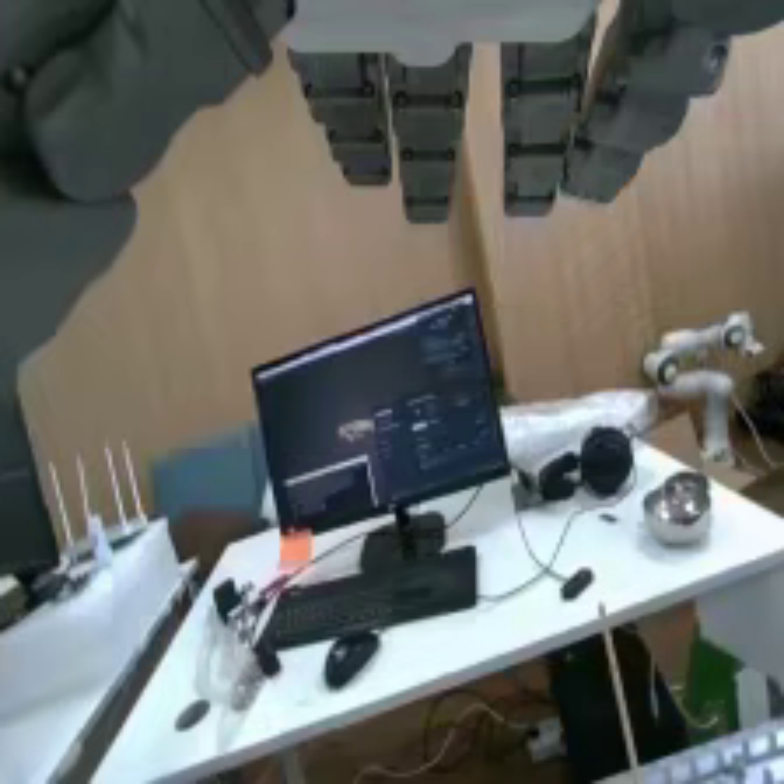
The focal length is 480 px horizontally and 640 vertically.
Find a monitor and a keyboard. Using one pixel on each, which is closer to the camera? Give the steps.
Monitor: at (400, 411), depth: about 110.5 cm
Keyboard: at (442, 582), depth: about 93.8 cm
Comparison: 93.8 < 110.5
Closer: keyboard
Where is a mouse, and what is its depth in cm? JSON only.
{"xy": [348, 656], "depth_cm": 81.6}
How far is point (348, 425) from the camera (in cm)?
112.1
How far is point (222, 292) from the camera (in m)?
2.793
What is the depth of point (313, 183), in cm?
272.9
